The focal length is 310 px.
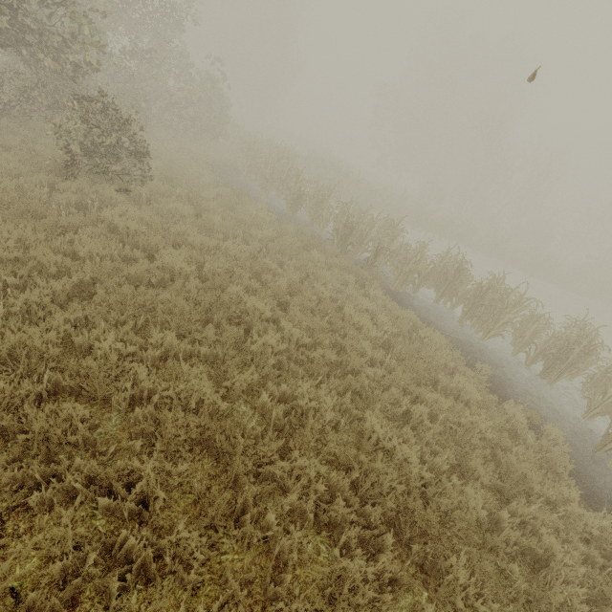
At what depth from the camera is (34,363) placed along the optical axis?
3752 millimetres

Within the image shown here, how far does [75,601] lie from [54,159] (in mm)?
9471

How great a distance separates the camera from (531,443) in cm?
574

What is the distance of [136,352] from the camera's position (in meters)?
4.33

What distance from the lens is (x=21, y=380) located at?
3.37 metres

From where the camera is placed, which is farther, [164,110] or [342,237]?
[164,110]

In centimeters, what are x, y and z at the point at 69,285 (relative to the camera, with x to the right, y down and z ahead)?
(-370, -32, 479)

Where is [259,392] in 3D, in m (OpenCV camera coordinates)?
(-0.71, 1.32, 4.67)

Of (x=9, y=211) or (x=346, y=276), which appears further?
(x=346, y=276)

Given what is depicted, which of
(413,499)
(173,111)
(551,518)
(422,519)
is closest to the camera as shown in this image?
(422,519)

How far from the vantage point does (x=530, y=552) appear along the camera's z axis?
409cm

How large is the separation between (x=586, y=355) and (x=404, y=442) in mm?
6621

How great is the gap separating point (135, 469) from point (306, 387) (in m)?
2.30

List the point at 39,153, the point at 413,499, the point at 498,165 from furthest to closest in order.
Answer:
the point at 498,165 → the point at 39,153 → the point at 413,499

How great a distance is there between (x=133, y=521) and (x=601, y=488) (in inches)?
315

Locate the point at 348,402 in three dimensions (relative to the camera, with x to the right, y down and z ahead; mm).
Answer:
(684, 1546, 4922)

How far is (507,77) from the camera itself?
33.7m

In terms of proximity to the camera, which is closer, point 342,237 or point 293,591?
point 293,591
